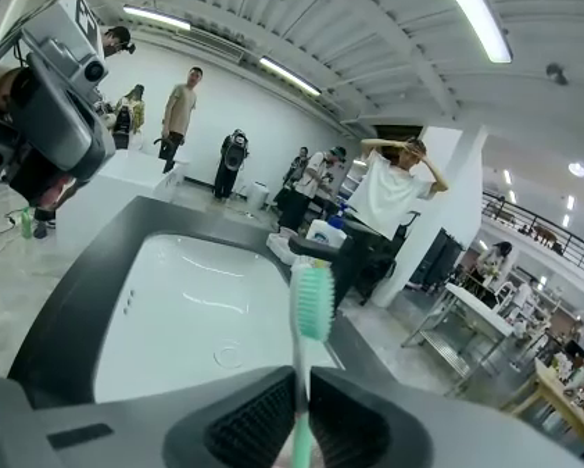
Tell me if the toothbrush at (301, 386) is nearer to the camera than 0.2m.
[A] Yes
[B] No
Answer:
A
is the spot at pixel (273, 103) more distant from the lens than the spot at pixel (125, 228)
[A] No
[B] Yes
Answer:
B
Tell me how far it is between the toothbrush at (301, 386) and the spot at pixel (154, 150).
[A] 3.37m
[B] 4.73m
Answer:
B
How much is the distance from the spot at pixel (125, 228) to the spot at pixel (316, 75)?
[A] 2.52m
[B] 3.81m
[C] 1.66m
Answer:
B
